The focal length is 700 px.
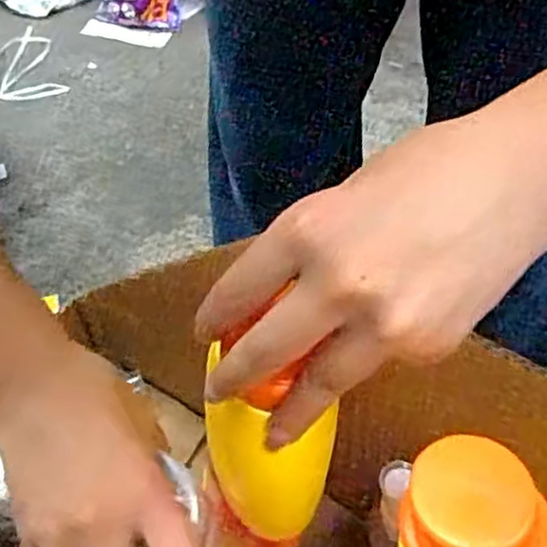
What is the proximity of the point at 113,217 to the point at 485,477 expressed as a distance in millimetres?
1088

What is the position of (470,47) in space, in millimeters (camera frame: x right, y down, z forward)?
(148, -172, 526)

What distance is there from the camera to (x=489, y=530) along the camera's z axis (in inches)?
8.27

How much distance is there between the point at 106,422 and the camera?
297 mm

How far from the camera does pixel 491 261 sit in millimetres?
207

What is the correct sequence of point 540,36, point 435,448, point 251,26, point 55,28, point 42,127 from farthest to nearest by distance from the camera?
1. point 55,28
2. point 42,127
3. point 251,26
4. point 540,36
5. point 435,448

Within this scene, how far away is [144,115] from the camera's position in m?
1.36

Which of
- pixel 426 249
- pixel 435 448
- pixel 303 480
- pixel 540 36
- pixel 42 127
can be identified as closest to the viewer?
pixel 426 249

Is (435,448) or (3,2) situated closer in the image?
(435,448)

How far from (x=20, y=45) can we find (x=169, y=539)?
155.9cm

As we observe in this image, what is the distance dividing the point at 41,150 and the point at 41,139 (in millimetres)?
33

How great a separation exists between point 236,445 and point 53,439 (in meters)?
0.07

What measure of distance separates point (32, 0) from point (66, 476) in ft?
5.46

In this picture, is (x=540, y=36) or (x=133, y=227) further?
(x=133, y=227)

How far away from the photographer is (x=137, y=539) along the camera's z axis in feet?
0.96

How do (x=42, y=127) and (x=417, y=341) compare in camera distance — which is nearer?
(x=417, y=341)

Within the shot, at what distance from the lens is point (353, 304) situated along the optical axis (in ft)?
0.67

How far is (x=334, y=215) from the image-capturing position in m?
0.20

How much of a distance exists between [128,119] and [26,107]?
25.7 centimetres

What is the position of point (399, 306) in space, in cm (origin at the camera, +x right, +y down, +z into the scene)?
(3.4, 0.8, 20.4)

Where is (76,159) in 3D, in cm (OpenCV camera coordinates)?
(-38.8, -22.6, 134.1)

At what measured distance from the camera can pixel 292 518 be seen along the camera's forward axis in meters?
0.31

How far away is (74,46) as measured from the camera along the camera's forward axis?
157.7 cm
